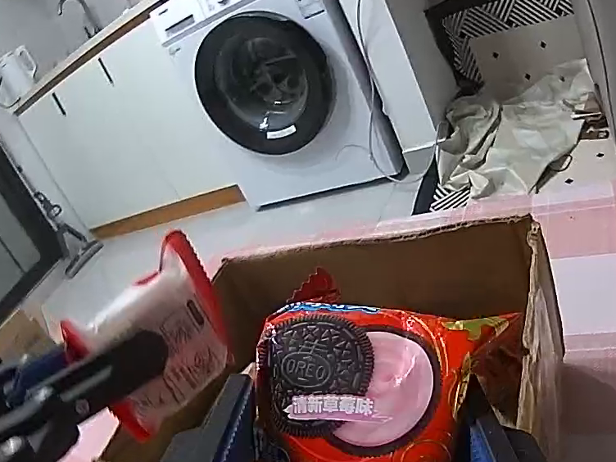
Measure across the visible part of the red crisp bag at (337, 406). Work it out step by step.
True size ≈ 4.4 cm
Endpoints: (257, 390), (456, 431)
Size in the image = √((456 - 257)² + (431 - 390)²) = 203 px
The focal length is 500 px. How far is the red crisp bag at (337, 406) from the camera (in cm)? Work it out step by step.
Depth = focal length · true size / size in the image = 500 · 4.4 / 203 = 10.8 cm
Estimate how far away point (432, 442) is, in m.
0.098
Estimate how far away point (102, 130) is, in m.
2.619
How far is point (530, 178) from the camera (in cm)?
182.7
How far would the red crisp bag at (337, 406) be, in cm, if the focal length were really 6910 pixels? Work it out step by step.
Depth = focal length · true size / size in the image = 6910 · 4.4 / 203 = 149.8 cm
